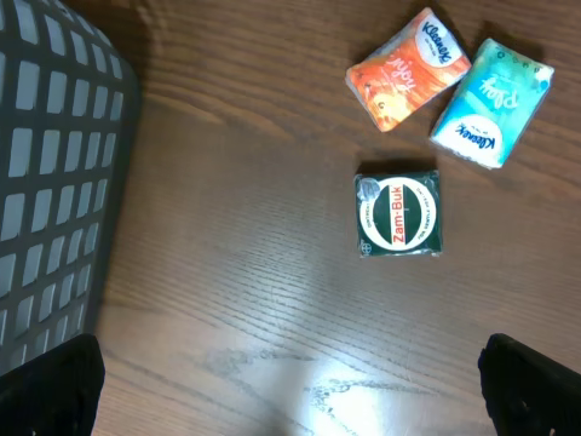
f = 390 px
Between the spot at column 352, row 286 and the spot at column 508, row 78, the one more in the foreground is the spot at column 508, row 78.
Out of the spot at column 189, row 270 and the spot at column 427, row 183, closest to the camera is the spot at column 427, row 183.
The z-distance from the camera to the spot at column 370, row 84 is 277 millimeters.
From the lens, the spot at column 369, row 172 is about 318 millimeters away.
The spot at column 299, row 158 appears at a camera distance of 326 millimeters.
